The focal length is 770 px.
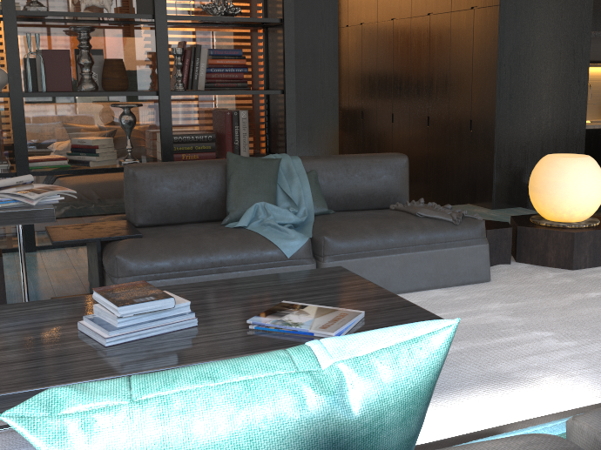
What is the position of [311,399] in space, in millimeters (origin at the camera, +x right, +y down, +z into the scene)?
(13, 206, 913)

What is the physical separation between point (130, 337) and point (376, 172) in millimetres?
2370

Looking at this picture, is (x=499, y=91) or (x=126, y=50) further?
(x=499, y=91)

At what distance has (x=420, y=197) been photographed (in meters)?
7.79

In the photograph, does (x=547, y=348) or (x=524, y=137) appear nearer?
(x=547, y=348)

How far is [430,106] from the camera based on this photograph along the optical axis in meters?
7.46

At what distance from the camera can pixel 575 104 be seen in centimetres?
681

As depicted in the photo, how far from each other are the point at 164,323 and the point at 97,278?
4.57ft

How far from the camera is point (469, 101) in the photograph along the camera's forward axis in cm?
684

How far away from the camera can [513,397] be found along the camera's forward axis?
273 centimetres

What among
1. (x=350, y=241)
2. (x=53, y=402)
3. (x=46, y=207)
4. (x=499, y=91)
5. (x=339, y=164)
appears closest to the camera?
(x=53, y=402)

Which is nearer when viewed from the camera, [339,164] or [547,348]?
[547,348]

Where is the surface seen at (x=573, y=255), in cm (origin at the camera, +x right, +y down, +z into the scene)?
(161, 18, 447)

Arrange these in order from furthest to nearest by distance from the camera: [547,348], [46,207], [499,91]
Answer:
[499,91]
[46,207]
[547,348]

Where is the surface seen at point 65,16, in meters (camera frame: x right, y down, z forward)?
(-1.52, -1.36, 5.13)

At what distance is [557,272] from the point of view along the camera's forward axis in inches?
176

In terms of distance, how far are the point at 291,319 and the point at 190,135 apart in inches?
136

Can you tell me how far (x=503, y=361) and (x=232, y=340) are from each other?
122cm

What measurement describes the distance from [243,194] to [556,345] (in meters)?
1.74

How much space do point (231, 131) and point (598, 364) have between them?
3.56 meters

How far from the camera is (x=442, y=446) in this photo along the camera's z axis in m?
1.60

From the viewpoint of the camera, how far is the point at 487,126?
21.7ft

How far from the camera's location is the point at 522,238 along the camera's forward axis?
4.66 m
